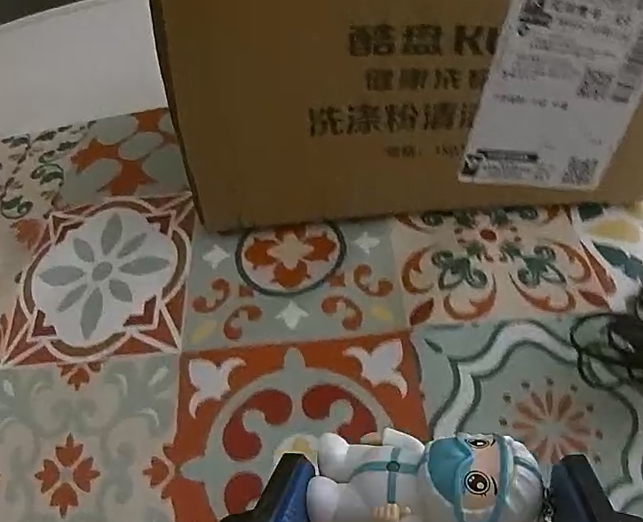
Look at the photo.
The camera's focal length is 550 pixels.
**Question:** Looking at this photo, is the surface at column 187, row 249 farther from the camera than the surface at column 18, row 441?
**Answer:** yes

**Question:** Tell me how far into the scene the surface at column 466, row 0 sits, measured from the camera. (in millimeters)
**Answer:** 177mm

**Question:** how far is it the surface at column 187, row 249 to the surface at column 257, row 272
(in millimeters)
**Answer:** 39mm

**Question:** Can you tell if the surface at column 266, row 299 is more than 600mm away from the camera?
**Answer:** no

